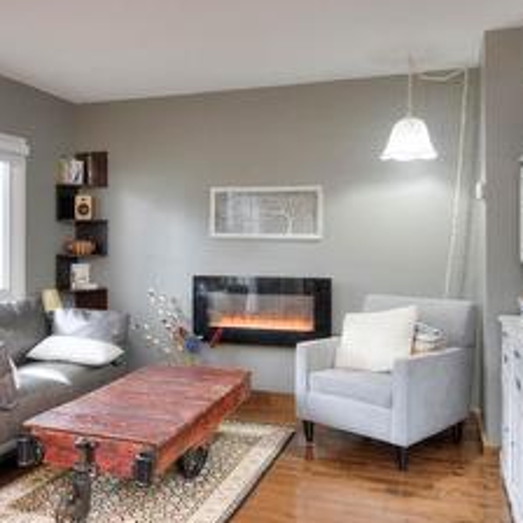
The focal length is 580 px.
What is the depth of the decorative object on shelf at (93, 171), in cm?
521.9
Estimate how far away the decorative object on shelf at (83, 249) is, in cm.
520.3
